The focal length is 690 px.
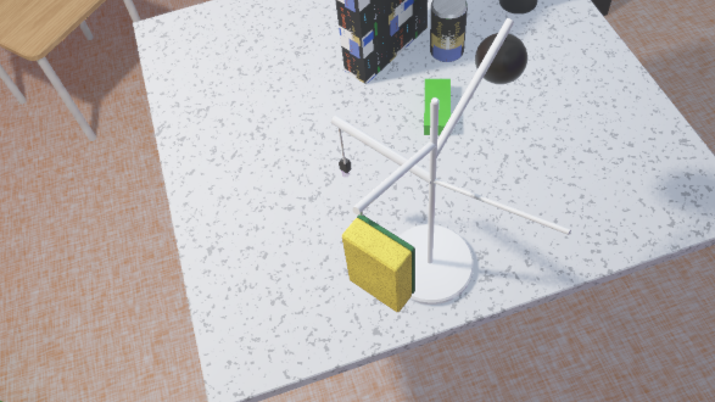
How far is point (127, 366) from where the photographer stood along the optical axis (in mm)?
2022

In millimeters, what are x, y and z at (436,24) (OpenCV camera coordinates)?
(145, -320, 1240)

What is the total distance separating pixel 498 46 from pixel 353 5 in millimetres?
382

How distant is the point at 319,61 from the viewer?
4.401 feet

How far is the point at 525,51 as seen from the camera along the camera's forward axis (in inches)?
34.08

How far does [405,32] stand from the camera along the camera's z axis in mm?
1304

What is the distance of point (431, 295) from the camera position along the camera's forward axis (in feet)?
3.46

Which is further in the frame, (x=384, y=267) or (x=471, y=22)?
(x=471, y=22)

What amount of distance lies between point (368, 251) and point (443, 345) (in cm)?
134.9

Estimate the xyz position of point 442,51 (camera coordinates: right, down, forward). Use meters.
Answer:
(0.161, -0.282, 1.288)

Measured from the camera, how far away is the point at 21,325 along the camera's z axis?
211.2 cm

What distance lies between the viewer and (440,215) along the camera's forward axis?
1141mm

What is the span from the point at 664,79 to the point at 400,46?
58.89 inches

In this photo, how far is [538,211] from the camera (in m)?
1.13

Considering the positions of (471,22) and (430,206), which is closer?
(430,206)

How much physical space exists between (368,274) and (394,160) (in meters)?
0.20

